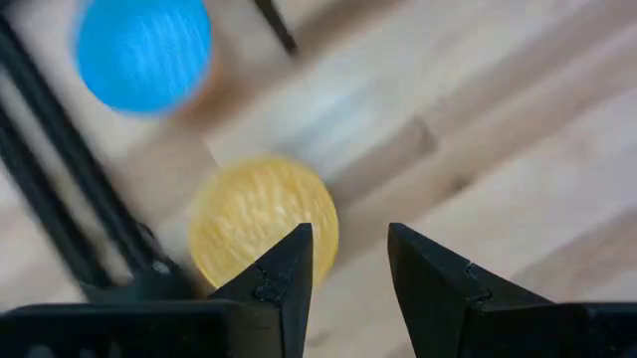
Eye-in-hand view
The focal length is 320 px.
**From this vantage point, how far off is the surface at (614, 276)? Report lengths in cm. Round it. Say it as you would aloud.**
twenty-nine centimetres

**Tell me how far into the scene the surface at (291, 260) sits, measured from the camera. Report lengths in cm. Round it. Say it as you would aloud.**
eight centimetres

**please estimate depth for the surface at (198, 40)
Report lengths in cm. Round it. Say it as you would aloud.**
twenty-six centimetres

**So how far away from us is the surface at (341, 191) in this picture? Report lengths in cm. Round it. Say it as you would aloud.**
thirty-one centimetres

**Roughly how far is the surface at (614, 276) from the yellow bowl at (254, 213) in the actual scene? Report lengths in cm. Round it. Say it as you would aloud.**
thirty-three centimetres

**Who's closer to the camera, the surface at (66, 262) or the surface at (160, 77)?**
the surface at (160, 77)

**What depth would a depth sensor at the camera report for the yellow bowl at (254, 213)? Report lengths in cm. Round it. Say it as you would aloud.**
thirty centimetres

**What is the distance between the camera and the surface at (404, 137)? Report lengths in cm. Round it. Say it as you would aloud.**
thirty centimetres

